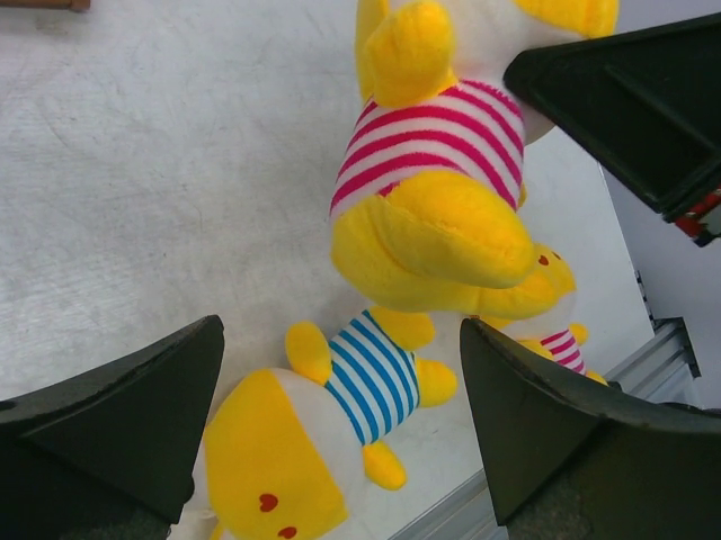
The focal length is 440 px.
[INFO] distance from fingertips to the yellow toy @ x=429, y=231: 0.044 meters.
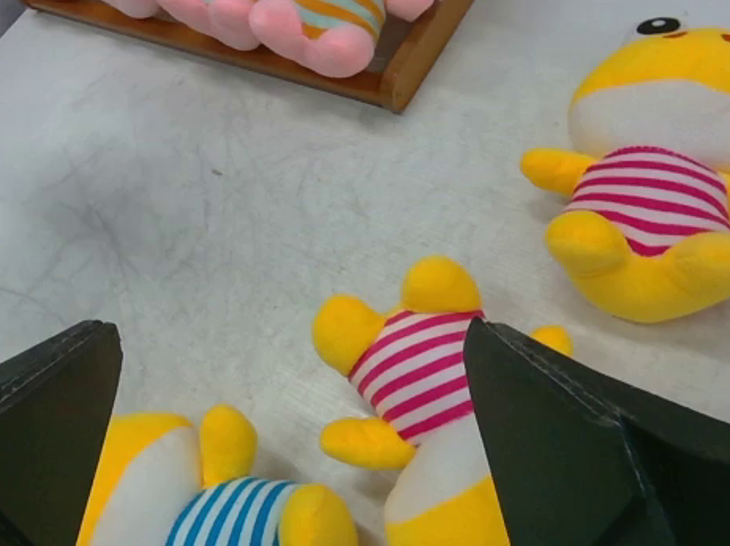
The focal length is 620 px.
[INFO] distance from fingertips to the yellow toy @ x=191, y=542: 0.208 meters.
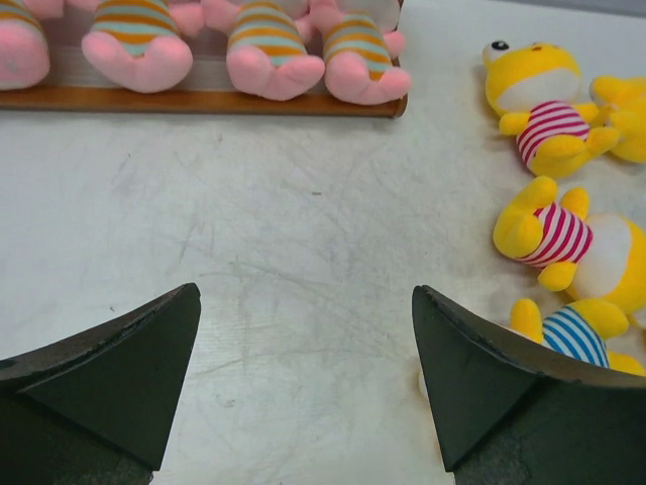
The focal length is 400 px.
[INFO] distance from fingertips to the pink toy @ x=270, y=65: 0.309 meters.
